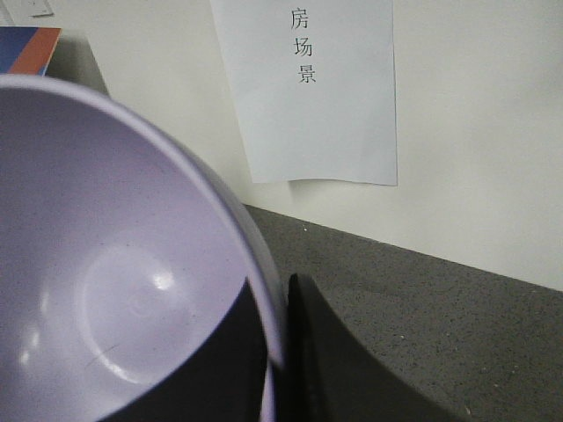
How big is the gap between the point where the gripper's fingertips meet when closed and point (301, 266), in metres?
0.536

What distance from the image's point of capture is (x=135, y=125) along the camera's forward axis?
9.7 centimetres

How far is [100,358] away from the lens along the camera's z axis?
155 mm

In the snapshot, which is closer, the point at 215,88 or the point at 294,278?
the point at 294,278

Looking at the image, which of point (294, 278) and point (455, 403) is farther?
point (455, 403)

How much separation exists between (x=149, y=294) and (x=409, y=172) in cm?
45.3

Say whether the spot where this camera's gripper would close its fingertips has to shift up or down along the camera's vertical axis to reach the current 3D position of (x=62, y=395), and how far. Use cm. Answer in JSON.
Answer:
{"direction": "down", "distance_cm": 3.8}

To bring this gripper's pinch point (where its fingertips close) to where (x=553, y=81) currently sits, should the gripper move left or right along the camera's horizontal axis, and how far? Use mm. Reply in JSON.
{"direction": "right", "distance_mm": 250}

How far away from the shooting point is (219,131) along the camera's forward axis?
732mm

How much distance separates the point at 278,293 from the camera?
0.105m

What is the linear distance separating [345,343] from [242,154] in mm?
663

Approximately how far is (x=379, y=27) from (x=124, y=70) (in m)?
0.511

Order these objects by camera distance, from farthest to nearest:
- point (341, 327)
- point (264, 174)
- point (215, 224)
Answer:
point (264, 174)
point (215, 224)
point (341, 327)

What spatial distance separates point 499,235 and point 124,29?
64.6 cm

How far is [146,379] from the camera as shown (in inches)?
5.99

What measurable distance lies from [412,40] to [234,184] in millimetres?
431

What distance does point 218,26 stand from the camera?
0.513 meters

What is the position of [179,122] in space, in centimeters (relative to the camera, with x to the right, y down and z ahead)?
(-18.3, -13.6, 78.3)

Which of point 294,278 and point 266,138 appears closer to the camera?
point 294,278

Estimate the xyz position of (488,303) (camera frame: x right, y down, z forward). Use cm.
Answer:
(25.3, 13.0, 53.3)

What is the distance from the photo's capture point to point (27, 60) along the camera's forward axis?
2.616ft

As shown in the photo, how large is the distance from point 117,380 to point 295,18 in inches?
17.03

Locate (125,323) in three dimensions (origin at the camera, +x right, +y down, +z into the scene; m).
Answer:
(-0.056, 0.045, 0.157)

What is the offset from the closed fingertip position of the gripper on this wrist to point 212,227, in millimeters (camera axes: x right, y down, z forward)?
(-22, -21, 17)

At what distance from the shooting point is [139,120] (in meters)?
0.099

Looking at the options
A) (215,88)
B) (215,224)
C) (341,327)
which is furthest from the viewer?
(215,88)

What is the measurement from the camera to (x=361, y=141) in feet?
1.813
